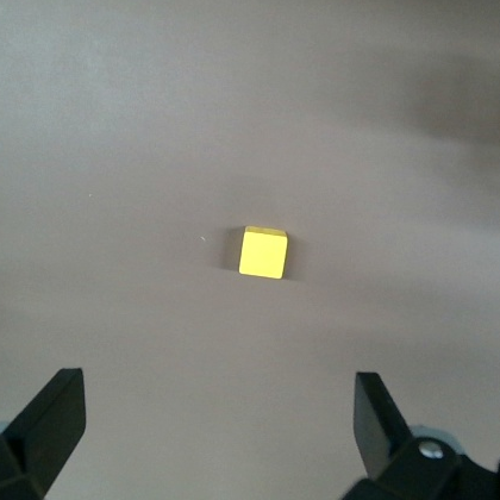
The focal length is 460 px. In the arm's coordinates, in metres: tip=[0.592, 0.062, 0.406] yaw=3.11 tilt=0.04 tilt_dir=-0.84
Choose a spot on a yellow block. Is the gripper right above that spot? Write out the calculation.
Yellow block: pixel (266, 244)
Where the gripper would land: (250, 240)
Gap right in the image: about 0.018 m
Gap up in the image: about -0.004 m
Image right, in the arm's axes = (cos(yaw), sin(yaw)) = (cos(3.11), sin(3.11)) = (-1.000, 0.032)
Image up, in the arm's axes = (-sin(yaw), cos(yaw)) = (-0.032, -1.000)
Move = gap right * image right + gap up * image up = 0.018 * (-1.000, 0.032) + (-0.004) * (-0.032, -1.000) = (-0.018, 0.005) m
New position = tip + move = (0.592, 0.062) + (-0.018, 0.005) = (0.574, 0.067) m
Length of the move = sqrt((-0.018)^2 + 0.005^2) = 0.019 m
Lined up (within 0.02 m)? 0.019 < 0.02, so yes
